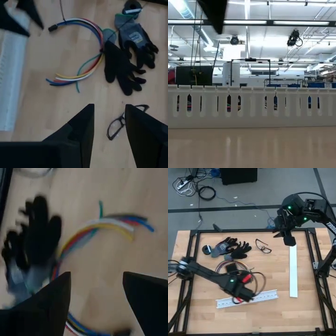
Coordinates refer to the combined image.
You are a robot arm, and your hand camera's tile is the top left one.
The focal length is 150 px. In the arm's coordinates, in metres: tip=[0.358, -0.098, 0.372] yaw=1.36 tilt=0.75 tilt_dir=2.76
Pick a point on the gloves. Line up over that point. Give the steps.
Gloves: pixel (129, 56)
Where the gripper would land: (79, 135)
Offset right in the picture ≈ 0.159 m
Offset up in the picture ≈ 0.261 m
Picture right, in the arm's axes = (cos(yaw), sin(yaw)) = (cos(1.36), sin(1.36)) = (0.209, 0.978)
Picture up, in the arm's axes = (-sin(yaw), cos(yaw)) = (-0.978, 0.209)
Move = offset right × picture right + offset up × picture up = 0.159 × (0.209, 0.978) + 0.261 × (-0.978, 0.209) = (-0.222, 0.210) m
Goal = tip + move = (0.358, -0.098) + (-0.222, 0.210) = (0.136, 0.112) m
Length of the move = √((-0.222)² + 0.210²) = 0.306 m
Lined up before moving (within 0.02 m)? 0.306 ≥ 0.02, so no
